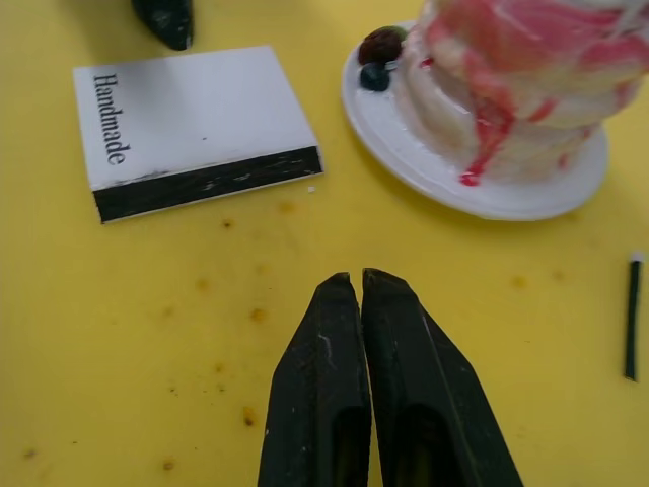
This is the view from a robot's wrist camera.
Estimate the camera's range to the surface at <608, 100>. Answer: 0.123 meters
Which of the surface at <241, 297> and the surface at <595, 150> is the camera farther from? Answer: The surface at <595, 150>
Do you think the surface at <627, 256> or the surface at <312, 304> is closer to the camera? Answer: The surface at <312, 304>
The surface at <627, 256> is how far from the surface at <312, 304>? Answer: 0.154 meters
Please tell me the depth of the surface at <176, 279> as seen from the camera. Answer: 0.135 meters
